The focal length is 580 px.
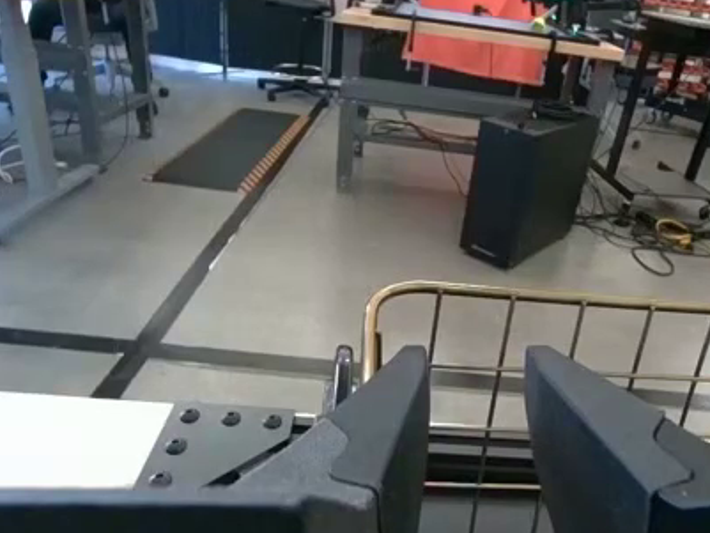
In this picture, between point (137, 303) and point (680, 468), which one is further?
point (137, 303)

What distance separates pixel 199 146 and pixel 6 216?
3.814 ft

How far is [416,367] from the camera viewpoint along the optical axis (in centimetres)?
9.3

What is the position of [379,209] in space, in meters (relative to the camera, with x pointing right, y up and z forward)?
(0.123, 0.259, 2.638)

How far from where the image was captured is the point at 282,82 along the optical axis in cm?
427.4

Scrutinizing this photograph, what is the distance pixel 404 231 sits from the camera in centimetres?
246.8

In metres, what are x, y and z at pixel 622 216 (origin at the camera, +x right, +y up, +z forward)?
(1.353, 0.251, 2.753)

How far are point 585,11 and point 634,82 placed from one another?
0.503 meters

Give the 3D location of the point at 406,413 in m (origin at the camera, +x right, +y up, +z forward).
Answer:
(0.007, -0.020, 0.076)

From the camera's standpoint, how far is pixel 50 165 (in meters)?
2.353

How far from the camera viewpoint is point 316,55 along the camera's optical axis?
444.3 cm

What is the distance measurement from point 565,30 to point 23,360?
2439 mm

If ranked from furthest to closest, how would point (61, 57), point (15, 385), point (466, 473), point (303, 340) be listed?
point (61, 57) → point (303, 340) → point (15, 385) → point (466, 473)

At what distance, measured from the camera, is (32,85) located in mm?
2179

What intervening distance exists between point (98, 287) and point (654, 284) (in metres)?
2.066

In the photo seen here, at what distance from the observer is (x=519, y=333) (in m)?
1.857

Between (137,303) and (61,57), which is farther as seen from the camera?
(61,57)

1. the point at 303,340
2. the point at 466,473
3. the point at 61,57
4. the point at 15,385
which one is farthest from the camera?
the point at 61,57

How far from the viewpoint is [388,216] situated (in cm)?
258.5

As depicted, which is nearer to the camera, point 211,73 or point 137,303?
point 137,303

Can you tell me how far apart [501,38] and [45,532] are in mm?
2522

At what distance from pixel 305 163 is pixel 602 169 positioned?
160.0 centimetres

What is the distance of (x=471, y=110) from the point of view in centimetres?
239.7
